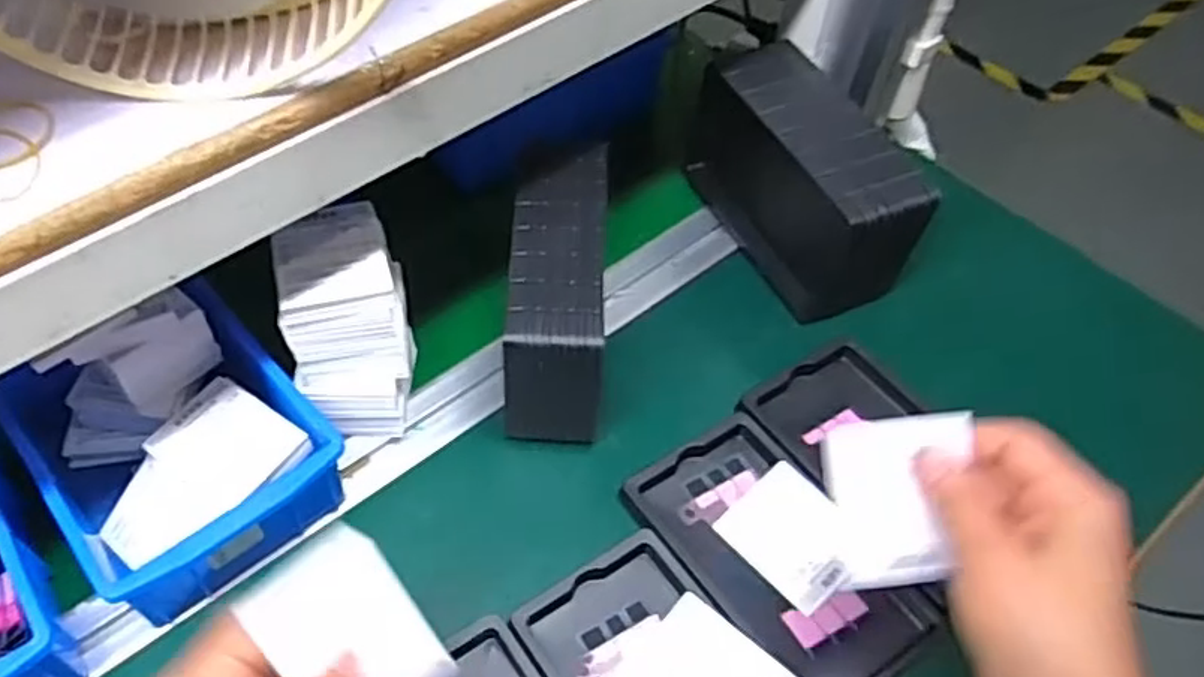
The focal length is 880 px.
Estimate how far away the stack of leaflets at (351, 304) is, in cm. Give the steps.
Edges: (327, 207), (370, 436)
True size ≈ 13.3 cm
Apparent size = √((370 - 327)² + (436 - 207)²) = 233 px
Distance = focal length × true size / apparent size = 880 × 13.3 / 233 = 50.2 cm
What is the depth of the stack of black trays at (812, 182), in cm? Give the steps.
Edges: (711, 61), (893, 287)
True size ≈ 19.4 cm
Apparent size = √((893 - 711)² + (287 - 61)²) = 290 px
Distance = focal length × true size / apparent size = 880 × 19.4 / 290 = 58.9 cm
